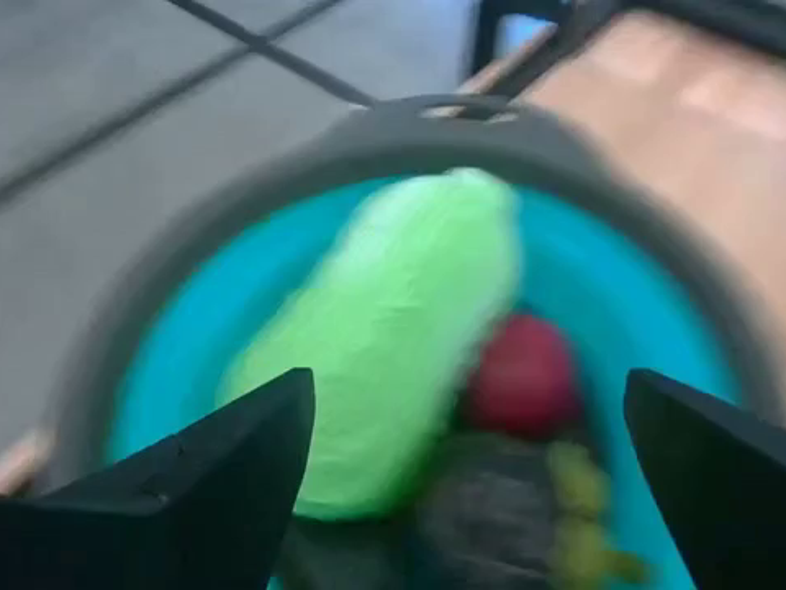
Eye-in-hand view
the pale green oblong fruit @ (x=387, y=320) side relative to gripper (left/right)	Left.
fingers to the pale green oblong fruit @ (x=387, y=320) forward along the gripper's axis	41 mm.
